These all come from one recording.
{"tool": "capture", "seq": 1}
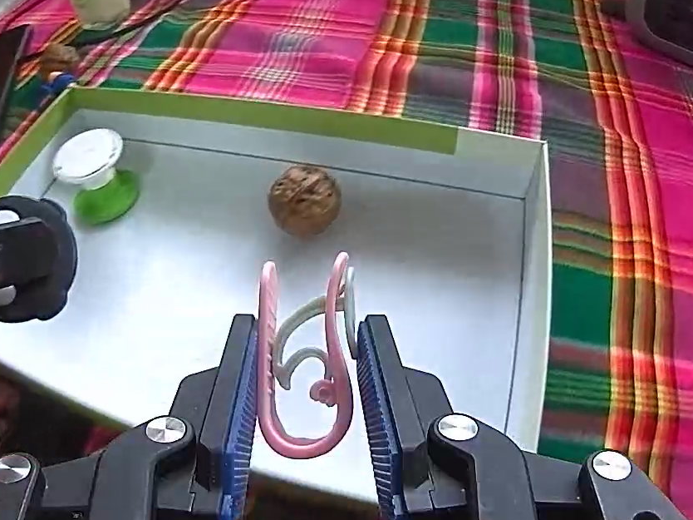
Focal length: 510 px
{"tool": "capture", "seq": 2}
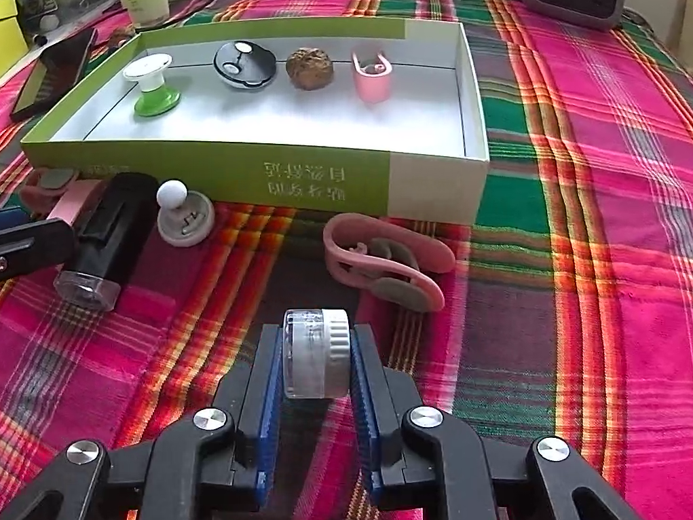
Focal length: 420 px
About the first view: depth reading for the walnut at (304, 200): 20 centimeters.
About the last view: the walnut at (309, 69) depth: 24 centimeters.
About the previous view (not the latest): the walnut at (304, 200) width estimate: 3 centimeters.
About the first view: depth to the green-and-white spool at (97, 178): 22 centimeters.
